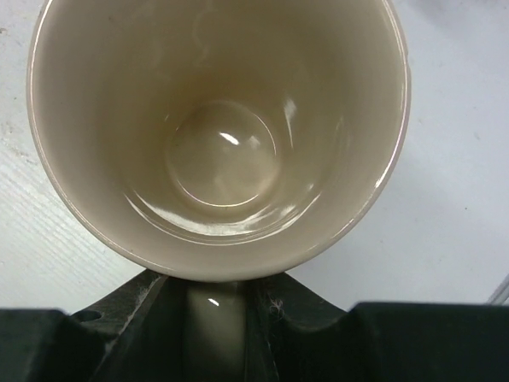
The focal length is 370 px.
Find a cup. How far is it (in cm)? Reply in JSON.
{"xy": [218, 107], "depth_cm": 16.4}
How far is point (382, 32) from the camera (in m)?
0.088
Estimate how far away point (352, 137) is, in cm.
10.6
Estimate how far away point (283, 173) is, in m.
0.159
